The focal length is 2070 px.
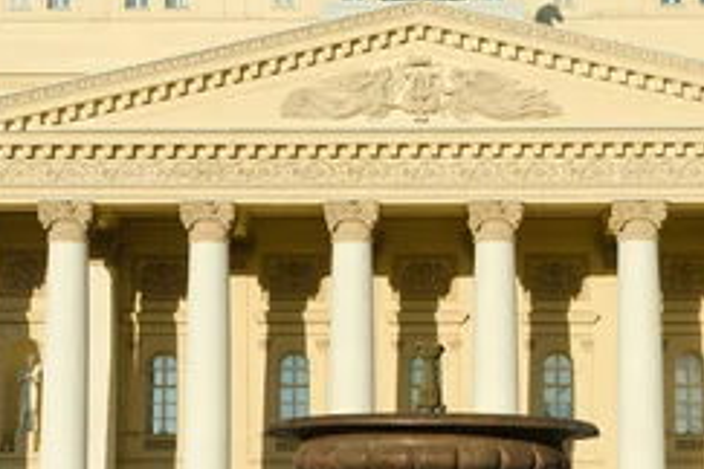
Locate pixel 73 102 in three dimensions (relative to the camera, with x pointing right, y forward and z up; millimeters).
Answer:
(-6505, 48754, 3086)

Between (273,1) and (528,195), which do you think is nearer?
(528,195)

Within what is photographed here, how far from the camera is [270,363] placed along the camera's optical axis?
177 feet

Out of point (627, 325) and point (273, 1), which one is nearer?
point (627, 325)

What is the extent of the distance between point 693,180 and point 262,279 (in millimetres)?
12097

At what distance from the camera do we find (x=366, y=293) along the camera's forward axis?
1910 inches

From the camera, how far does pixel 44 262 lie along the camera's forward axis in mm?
54101

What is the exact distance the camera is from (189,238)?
50375 mm

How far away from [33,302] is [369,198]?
34.5 feet

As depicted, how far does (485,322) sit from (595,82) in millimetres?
6281

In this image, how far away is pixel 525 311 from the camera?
5334cm

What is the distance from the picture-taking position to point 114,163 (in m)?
49.0

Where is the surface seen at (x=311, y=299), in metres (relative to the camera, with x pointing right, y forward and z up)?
(-1.06, 54.18, -1.70)

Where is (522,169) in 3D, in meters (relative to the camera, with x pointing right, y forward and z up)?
(4.02, 48.62, 1.53)

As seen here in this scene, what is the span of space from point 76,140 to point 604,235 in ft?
45.0

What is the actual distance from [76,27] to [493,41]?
14.0 m

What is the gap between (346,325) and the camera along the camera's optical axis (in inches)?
1897

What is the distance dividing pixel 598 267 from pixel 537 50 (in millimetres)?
7549

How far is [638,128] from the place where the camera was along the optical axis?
158ft

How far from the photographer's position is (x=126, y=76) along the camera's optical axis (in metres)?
48.4
